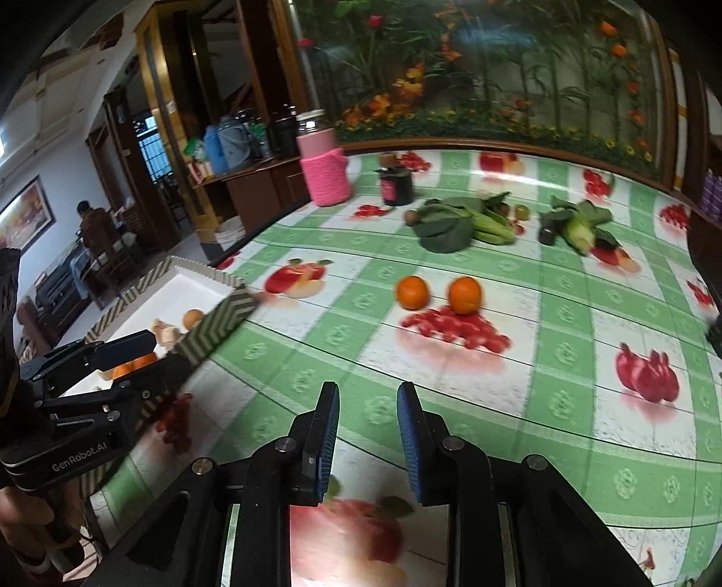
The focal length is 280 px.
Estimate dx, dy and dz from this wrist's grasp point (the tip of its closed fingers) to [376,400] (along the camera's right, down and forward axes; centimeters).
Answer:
(0.8, 2.1, 6.5)

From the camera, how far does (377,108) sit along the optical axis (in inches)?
39.52

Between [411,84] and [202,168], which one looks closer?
[411,84]

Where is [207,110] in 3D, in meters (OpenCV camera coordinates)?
(-1.171, -1.584, 1.390)

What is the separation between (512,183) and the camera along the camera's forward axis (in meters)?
0.415

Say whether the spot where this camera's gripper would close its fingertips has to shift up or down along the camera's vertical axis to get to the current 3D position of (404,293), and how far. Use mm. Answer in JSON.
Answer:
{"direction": "up", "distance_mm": 61}

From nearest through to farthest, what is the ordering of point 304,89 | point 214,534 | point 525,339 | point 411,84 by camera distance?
point 214,534 < point 525,339 < point 411,84 < point 304,89

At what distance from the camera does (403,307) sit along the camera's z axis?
252 millimetres

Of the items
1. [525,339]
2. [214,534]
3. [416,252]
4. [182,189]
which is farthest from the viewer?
[182,189]

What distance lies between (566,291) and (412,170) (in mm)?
421

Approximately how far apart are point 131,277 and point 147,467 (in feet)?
11.790

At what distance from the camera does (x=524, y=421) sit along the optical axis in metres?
0.158

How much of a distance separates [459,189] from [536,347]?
37.5 centimetres

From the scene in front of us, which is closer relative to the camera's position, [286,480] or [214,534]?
[214,534]

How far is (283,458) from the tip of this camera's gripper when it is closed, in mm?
63

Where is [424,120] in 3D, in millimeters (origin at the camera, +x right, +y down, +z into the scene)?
(278, -908, 1002)

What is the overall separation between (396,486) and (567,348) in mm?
175

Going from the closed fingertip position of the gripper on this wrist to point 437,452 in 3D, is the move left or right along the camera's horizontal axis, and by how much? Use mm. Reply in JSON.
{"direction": "right", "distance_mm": 22}

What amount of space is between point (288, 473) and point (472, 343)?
18.3cm

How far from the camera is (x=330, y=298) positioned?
28.8cm

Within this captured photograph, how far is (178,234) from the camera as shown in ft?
9.893

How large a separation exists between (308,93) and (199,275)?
1327 mm

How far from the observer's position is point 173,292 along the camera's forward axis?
1.144 ft

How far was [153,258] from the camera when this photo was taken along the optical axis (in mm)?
2827

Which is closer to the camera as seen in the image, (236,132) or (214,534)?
(214,534)

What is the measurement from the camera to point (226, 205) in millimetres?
1839

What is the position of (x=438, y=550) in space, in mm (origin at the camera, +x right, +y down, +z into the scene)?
(42, 127, 111)
